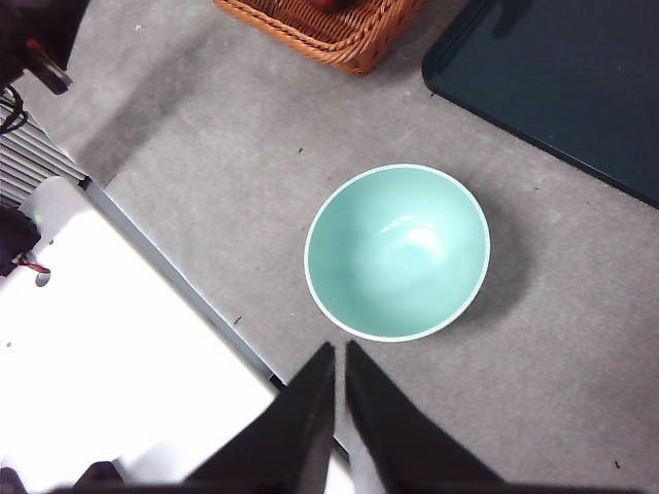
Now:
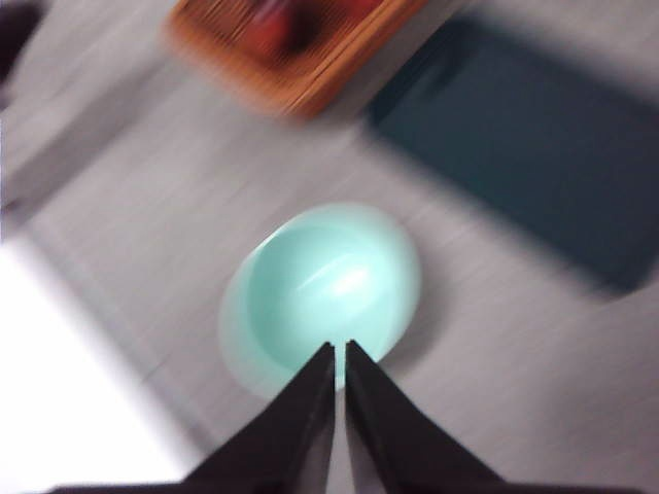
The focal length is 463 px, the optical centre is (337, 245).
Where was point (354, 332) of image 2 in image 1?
[426, 290]
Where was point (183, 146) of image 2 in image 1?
[244, 107]
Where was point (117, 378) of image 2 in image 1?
[195, 336]
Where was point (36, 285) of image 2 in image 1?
[115, 250]
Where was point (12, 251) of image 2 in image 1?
[92, 219]
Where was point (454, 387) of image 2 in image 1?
[537, 345]
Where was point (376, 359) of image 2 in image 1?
[450, 316]
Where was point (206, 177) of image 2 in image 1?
[268, 137]
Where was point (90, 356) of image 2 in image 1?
[168, 316]
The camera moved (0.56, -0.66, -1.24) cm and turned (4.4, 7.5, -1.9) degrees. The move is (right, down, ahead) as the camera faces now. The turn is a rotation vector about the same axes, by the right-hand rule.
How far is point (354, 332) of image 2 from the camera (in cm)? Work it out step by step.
Same point in image 1: (426, 290)
Lens distortion: small
Corrected for the turn = (426, 290) rotated by (-4.4, -7.5, 1.9) degrees = (363, 327)
Disparity in x = 363 - 354 = 9 px, too small to triangulate
Depth ≈ 35.0 cm
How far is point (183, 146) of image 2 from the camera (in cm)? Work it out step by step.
Same point in image 1: (244, 107)
Lens distortion: small
Corrected for the turn = (244, 107) rotated by (-4.4, -7.5, 1.9) degrees = (186, 137)
Disparity in y = 137 - 146 = -9 px, too small to triangulate
Depth ≈ 46.3 cm
